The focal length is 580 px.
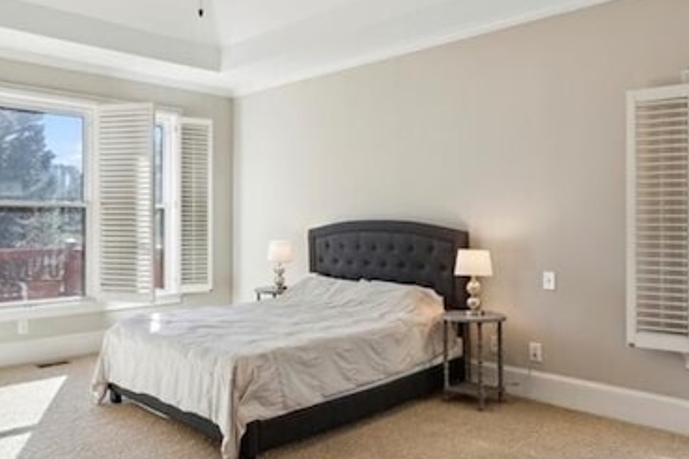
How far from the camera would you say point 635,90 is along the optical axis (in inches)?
154

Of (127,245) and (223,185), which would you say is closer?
(127,245)

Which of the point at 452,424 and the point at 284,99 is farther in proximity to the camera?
the point at 284,99

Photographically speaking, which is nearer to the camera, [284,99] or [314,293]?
[314,293]

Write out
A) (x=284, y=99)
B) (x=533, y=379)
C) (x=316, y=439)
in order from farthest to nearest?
(x=284, y=99) → (x=533, y=379) → (x=316, y=439)

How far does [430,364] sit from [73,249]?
3.65 m

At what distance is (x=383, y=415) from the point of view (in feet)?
13.0

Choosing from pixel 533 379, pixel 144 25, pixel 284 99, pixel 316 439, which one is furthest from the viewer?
pixel 284 99

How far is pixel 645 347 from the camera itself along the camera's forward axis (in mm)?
3880

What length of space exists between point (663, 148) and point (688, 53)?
23.5 inches

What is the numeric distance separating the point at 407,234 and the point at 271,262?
5.58 ft

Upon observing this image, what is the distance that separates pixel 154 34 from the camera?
531cm

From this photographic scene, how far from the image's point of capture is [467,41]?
4.77m

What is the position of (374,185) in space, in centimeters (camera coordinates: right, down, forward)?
(26, -40, 538)

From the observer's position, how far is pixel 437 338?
4.42 meters

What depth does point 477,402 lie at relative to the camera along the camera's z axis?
4282mm

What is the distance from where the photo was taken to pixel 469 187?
475 centimetres

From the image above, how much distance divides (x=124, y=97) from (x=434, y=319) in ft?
12.6

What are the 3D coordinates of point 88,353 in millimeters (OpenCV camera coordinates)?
(-2516, 1220, 5483)

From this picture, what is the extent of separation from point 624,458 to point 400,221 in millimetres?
2437

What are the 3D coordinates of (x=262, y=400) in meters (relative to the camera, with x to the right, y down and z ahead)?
(-0.46, 0.94, 3.16)

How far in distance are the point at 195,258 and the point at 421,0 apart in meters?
3.58

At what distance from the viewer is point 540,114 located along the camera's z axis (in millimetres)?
4376
